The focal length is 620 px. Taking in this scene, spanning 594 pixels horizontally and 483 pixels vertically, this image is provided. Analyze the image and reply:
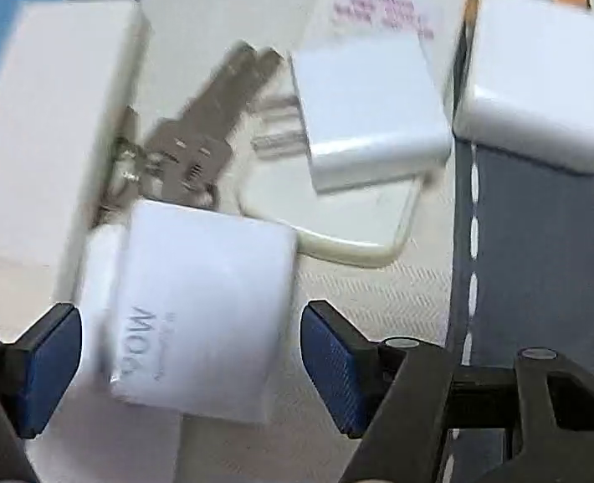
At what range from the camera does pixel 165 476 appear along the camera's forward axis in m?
0.177

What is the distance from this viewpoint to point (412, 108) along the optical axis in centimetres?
17.2

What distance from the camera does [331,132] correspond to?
171 mm

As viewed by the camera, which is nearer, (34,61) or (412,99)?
(412,99)

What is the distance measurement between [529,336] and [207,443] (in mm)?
104

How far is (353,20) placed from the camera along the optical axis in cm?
21.2

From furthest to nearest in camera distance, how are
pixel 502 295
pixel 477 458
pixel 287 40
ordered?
1. pixel 287 40
2. pixel 502 295
3. pixel 477 458

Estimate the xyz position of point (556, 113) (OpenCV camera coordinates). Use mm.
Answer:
(82, -37, 179)

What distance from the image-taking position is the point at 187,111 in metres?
0.212

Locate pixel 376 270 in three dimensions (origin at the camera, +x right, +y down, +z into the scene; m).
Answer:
(0.025, 0.009, 0.194)

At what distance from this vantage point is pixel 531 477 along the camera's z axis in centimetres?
6.3

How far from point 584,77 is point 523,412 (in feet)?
0.464

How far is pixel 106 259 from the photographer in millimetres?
193

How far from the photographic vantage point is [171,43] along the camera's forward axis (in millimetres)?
221

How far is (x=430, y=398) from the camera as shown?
0.083m

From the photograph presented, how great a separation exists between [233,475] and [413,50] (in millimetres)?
137

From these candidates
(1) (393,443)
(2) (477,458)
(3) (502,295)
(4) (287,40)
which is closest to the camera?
(1) (393,443)

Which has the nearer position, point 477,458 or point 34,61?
point 477,458

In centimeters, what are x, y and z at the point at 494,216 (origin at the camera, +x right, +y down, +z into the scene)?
(6.5, -0.7, 19.7)

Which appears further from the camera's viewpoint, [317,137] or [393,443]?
[317,137]

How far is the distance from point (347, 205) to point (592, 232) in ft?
0.280

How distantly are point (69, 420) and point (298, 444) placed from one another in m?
0.071

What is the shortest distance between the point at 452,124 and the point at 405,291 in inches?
2.38
